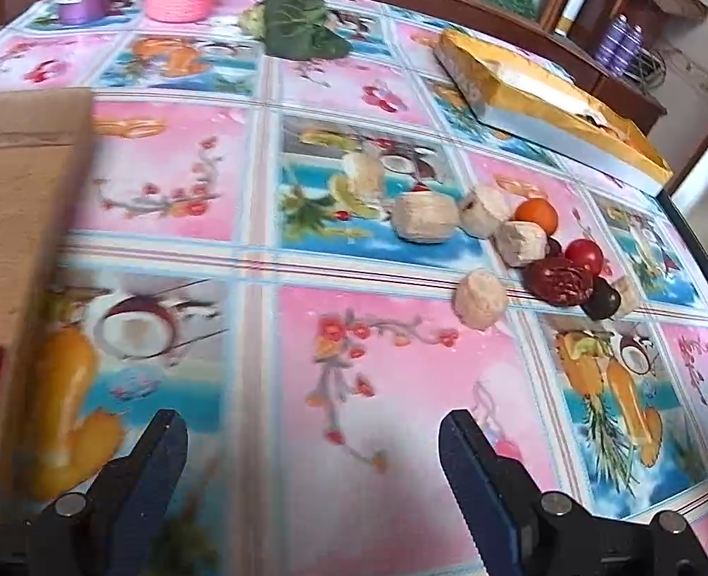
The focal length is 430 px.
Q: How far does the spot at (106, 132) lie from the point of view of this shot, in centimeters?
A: ~22.7 cm
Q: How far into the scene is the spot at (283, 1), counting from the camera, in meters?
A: ~0.330 m
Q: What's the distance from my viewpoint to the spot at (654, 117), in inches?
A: ~52.4 in
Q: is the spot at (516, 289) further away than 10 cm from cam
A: Yes
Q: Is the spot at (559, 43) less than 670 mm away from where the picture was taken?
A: No
